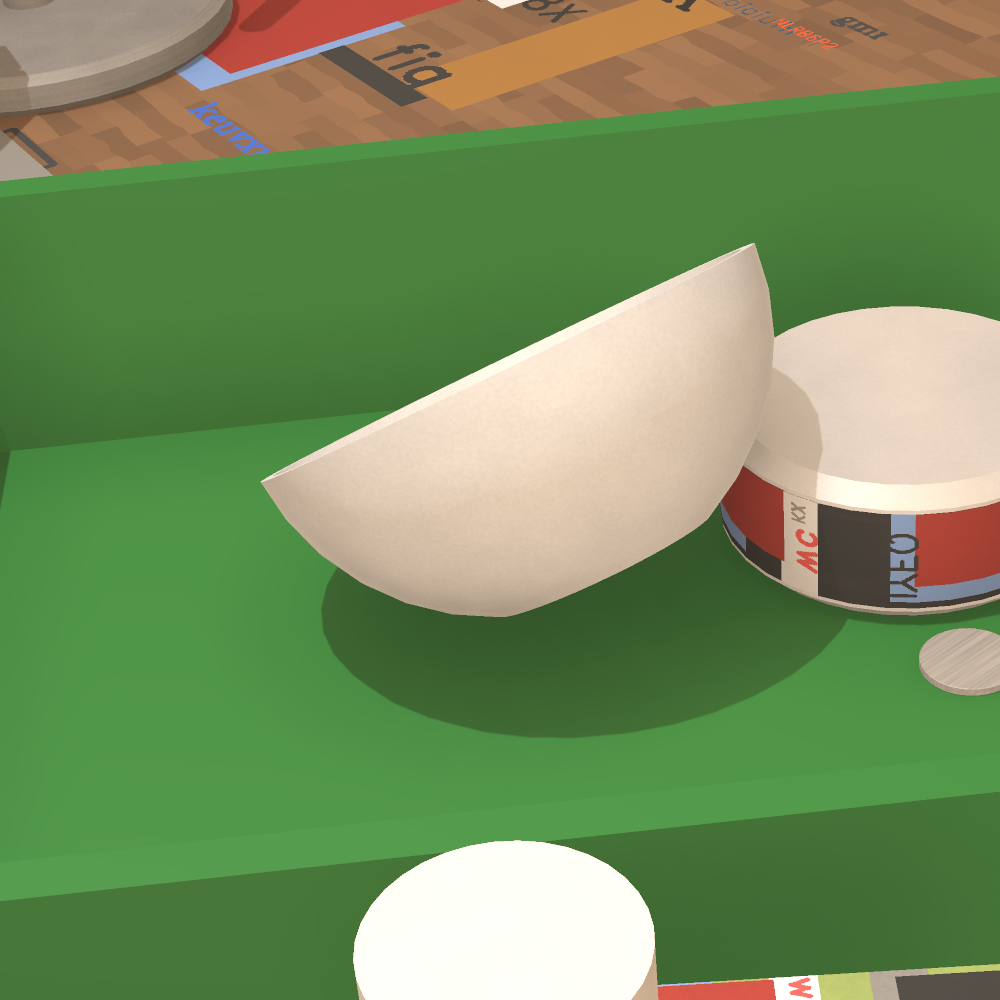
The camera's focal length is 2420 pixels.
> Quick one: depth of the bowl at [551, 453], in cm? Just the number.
47.2
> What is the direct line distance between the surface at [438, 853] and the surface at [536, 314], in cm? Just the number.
25.8
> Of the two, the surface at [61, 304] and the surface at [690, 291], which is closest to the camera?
surface at [690, 291]
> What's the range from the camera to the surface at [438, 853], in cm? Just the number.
38.0
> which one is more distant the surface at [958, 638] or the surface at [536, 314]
surface at [536, 314]
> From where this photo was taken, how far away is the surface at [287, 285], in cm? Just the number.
60.6
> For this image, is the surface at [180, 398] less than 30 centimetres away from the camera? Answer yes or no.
No
